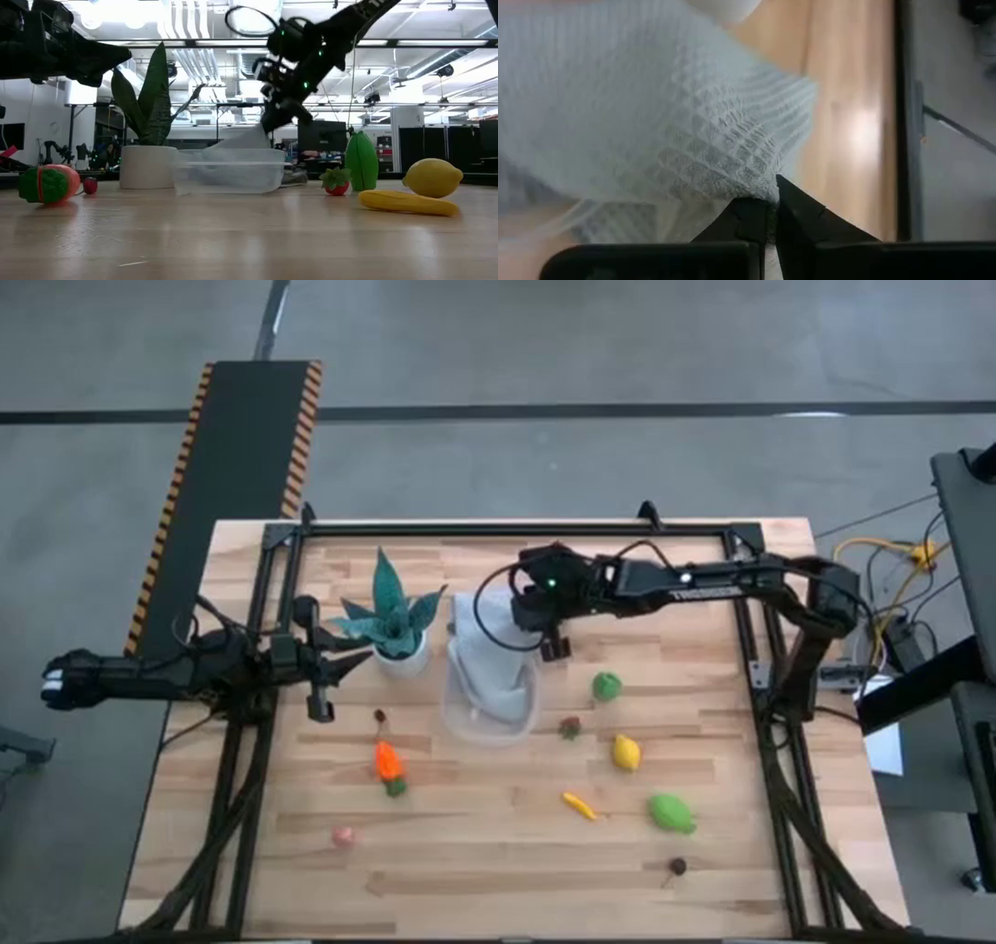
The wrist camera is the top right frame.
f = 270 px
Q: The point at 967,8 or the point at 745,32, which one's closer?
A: point at 745,32
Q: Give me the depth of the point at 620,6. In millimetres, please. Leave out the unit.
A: 153
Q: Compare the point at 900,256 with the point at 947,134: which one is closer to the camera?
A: point at 900,256
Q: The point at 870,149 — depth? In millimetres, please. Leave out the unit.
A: 295
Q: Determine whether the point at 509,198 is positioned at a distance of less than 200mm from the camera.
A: Yes.
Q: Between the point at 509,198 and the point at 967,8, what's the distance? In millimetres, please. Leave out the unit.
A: 3598
